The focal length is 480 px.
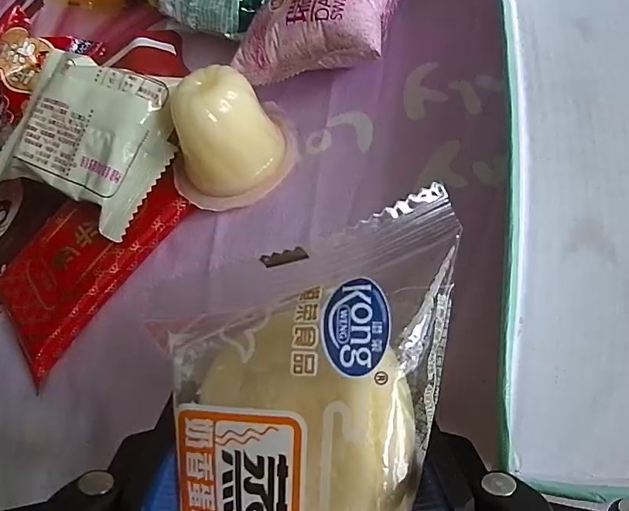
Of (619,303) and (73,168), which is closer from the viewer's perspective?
(619,303)

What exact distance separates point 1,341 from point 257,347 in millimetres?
155

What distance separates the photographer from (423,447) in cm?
8.9

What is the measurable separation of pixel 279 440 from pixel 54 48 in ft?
0.777

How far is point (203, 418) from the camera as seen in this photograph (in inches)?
3.51

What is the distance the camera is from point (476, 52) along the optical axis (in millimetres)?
166

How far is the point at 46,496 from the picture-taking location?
5.58 inches

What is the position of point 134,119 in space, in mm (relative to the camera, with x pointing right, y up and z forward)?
(-65, 50, 159)

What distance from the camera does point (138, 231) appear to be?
6.57 inches

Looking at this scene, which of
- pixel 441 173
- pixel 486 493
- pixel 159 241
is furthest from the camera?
pixel 159 241

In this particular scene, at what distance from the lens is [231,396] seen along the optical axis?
9.0cm

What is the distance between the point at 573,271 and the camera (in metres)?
0.122

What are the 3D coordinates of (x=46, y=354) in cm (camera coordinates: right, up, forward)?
(-10.2, -3.8, 15.9)

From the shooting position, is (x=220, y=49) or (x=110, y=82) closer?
(x=110, y=82)

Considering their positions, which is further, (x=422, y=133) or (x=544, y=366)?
(x=422, y=133)

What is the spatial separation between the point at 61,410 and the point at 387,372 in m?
0.134

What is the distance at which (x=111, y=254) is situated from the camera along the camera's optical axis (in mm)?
166

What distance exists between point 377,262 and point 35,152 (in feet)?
0.474

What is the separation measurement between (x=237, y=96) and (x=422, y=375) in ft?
0.340

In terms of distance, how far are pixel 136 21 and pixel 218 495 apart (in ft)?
0.863

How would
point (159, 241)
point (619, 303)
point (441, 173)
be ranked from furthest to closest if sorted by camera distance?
1. point (159, 241)
2. point (441, 173)
3. point (619, 303)

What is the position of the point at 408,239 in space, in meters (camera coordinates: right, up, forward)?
(0.020, 0.003, 0.099)

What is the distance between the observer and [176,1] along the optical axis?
0.633 feet
